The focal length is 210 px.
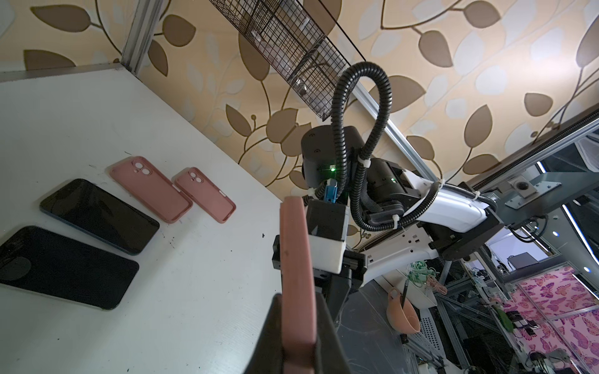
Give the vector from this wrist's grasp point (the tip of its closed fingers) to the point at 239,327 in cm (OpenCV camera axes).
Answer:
(-11.6, 20.5, 31.3)

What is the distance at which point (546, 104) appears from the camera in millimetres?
551

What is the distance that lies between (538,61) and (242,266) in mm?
852

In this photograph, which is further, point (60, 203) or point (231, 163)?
point (231, 163)

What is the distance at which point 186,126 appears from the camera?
615 mm

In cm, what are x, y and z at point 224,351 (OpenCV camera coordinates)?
(-13.1, 27.1, 36.8)

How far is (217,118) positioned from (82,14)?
0.340 m

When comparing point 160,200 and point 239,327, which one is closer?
point 239,327

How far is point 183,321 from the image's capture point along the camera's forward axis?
35.2cm

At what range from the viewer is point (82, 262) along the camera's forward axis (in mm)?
301

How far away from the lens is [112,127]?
1.501 ft

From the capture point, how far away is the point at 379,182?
27.8 cm

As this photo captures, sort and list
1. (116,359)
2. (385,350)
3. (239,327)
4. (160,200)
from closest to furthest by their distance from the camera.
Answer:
(116,359) → (239,327) → (160,200) → (385,350)

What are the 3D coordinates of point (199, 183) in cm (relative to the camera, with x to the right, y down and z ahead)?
(-25.3, -0.9, 52.9)

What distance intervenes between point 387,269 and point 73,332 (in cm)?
52.0

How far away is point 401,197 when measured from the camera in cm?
26.7

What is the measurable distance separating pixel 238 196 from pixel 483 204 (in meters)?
0.552

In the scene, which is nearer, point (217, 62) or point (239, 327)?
point (239, 327)

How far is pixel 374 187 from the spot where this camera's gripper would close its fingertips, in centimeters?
21.4

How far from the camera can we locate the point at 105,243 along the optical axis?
33.6 cm

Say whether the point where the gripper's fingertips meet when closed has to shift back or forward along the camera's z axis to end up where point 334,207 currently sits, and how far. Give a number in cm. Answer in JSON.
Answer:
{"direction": "forward", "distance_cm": 6.1}

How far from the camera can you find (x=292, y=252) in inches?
3.08

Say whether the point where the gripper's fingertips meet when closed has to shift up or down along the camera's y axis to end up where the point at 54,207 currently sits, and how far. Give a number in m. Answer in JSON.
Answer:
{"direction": "up", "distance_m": 0.023}

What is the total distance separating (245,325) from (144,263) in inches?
8.57

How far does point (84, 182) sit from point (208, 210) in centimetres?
21.8

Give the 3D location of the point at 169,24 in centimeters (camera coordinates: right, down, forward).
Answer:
(-36.1, -42.4, 58.0)

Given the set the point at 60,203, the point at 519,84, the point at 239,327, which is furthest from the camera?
the point at 519,84
